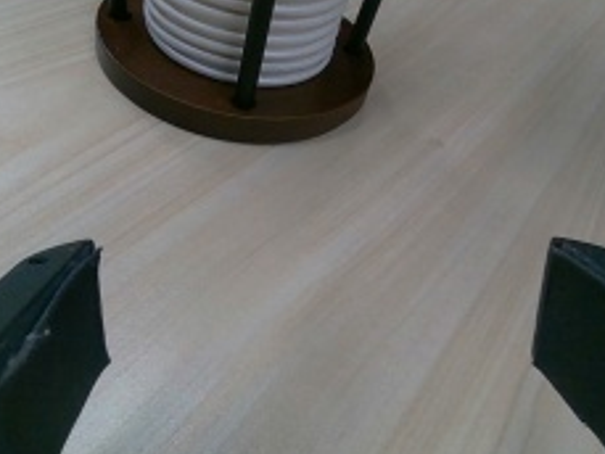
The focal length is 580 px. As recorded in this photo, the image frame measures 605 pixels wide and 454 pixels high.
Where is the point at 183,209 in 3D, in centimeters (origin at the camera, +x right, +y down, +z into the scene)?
(-3.5, -0.5, 16.8)

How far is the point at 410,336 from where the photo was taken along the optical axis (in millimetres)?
159

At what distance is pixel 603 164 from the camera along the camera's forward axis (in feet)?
0.823

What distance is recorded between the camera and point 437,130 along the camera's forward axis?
23.4 cm

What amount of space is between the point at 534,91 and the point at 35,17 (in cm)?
22.4

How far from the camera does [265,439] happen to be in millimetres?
128

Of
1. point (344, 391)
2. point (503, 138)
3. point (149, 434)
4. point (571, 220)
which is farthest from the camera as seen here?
point (503, 138)

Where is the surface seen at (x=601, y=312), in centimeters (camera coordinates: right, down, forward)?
(4.2, 1.2, 8.3)

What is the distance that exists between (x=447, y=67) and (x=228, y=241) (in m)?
0.162

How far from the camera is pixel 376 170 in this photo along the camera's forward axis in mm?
206

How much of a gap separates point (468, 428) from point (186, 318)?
7.6cm

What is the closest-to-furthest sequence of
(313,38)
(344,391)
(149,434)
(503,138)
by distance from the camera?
(149,434), (344,391), (313,38), (503,138)

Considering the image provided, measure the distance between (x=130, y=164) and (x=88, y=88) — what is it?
4.0 centimetres

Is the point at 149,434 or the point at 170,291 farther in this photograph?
the point at 170,291

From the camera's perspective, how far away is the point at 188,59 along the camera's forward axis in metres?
0.194

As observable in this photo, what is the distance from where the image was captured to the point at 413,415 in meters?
0.142

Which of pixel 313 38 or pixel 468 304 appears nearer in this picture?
pixel 468 304

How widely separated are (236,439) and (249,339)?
0.026 meters

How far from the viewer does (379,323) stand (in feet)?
0.523

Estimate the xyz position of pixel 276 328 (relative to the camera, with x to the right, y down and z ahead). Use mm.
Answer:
(-7, 26, 149)

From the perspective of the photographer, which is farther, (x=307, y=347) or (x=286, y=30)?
(x=286, y=30)

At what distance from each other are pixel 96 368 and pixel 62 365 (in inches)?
0.60

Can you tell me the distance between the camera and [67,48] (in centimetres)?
20.6
